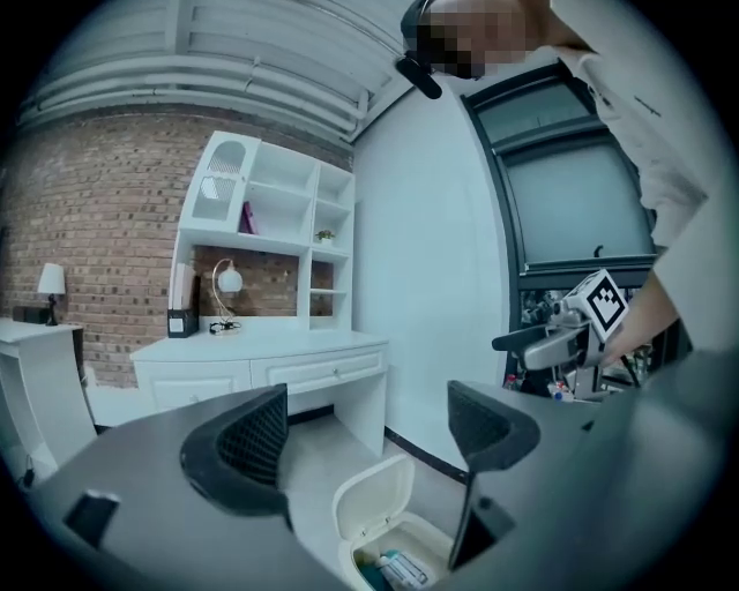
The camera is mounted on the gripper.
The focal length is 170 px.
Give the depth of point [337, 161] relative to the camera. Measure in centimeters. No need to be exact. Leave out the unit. 147
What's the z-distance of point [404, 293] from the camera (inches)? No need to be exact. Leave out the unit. 40
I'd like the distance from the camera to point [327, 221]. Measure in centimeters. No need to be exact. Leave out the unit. 128
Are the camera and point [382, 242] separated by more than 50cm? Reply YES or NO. YES
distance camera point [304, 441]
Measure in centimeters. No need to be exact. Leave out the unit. 94
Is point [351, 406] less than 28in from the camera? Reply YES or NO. NO
